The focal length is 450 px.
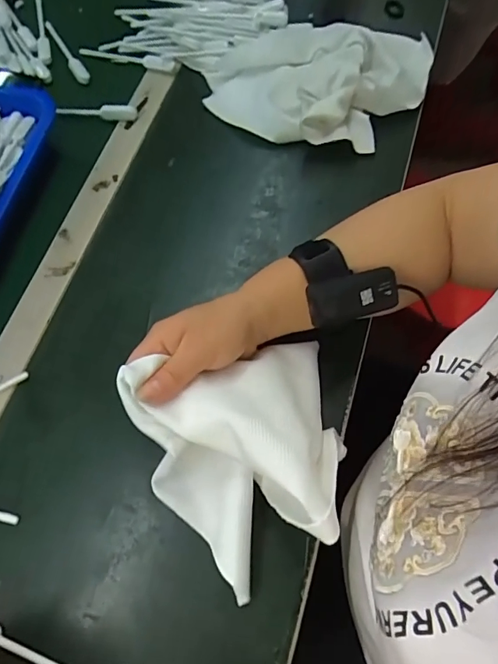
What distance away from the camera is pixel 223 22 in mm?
564

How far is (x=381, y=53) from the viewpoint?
1.710 ft

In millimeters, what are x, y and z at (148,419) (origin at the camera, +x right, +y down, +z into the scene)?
(-73, 63, 321)

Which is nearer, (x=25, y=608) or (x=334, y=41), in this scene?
(x=25, y=608)

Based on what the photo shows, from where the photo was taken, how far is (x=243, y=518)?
1.098ft

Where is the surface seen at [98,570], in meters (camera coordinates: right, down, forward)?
(-0.118, 0.187, 0.345)

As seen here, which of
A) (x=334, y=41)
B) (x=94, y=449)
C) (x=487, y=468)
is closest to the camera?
(x=487, y=468)

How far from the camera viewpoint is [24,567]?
13.76 inches

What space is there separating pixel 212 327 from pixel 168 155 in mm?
264

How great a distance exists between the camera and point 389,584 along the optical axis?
270 millimetres

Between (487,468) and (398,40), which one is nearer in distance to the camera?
(487,468)

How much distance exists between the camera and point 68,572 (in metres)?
0.35

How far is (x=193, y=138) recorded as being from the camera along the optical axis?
0.52 metres

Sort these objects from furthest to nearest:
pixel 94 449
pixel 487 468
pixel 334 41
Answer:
1. pixel 334 41
2. pixel 94 449
3. pixel 487 468

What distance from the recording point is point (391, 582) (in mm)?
270

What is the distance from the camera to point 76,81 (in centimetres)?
58.3

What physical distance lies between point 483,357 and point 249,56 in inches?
18.21

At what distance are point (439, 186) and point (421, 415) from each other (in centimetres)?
19.7

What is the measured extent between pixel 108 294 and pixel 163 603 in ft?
0.92

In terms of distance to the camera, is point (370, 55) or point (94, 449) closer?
point (94, 449)

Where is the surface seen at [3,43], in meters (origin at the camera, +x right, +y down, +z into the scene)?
(-0.334, -0.392, 0.622)

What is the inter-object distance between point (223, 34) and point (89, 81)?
0.18 metres

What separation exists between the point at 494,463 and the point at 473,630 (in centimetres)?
8.5
